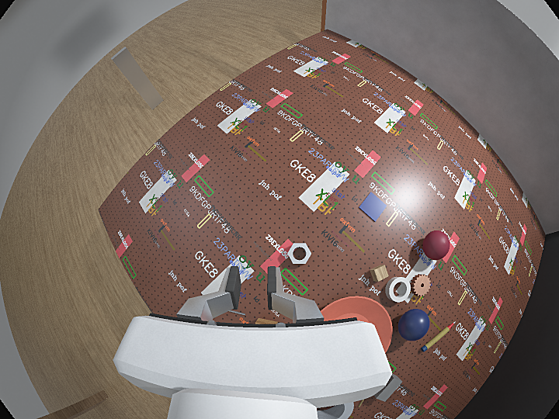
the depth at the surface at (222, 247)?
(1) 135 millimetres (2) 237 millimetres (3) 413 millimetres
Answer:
3
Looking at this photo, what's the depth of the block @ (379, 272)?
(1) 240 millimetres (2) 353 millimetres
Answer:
2
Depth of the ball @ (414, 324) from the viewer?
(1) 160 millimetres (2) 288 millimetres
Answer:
2
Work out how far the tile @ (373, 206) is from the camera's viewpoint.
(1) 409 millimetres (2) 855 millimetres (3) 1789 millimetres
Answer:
1
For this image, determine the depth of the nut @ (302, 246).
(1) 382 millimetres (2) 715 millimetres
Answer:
1
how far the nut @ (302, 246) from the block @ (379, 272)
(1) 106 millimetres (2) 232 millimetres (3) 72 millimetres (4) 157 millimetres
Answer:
4
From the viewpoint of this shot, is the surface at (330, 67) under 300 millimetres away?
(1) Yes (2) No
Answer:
2
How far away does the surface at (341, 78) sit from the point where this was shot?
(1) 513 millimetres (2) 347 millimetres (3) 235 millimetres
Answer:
1
